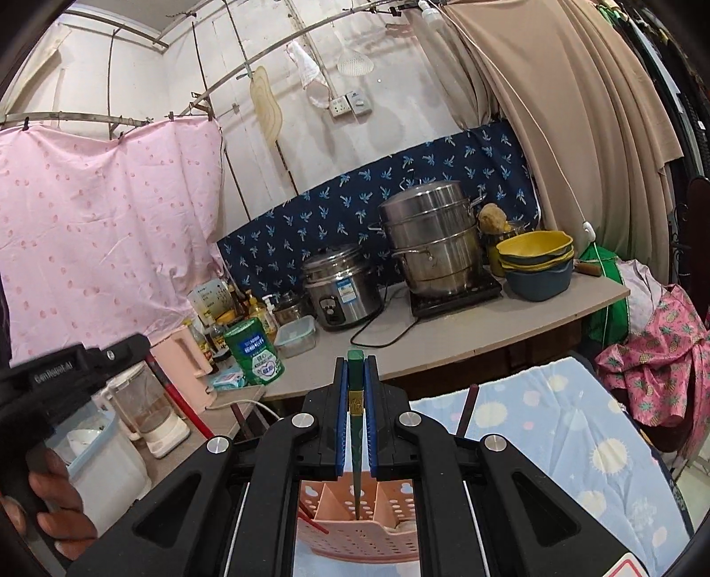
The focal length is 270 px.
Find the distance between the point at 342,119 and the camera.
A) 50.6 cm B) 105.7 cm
B
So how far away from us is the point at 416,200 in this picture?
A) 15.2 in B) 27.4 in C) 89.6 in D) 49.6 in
B
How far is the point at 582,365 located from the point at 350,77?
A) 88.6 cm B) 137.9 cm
B
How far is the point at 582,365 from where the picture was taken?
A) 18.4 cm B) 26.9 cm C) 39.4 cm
C
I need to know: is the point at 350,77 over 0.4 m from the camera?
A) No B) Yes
B
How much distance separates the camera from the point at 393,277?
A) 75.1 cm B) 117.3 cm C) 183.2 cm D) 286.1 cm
B
